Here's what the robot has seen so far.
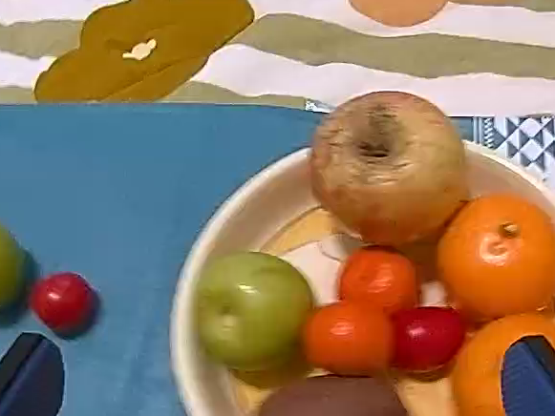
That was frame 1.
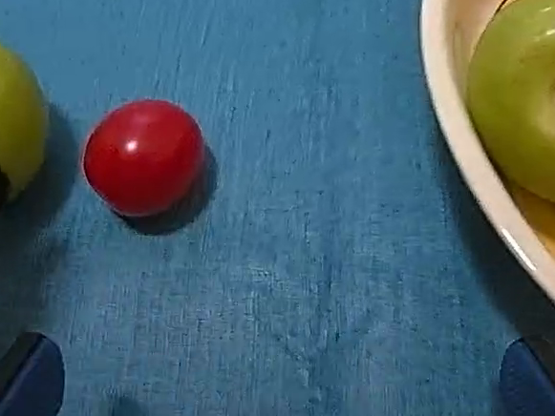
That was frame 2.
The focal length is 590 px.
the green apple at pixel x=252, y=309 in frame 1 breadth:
0.050 m
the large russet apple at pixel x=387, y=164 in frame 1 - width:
0.071 m
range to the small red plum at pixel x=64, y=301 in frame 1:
0.287 m
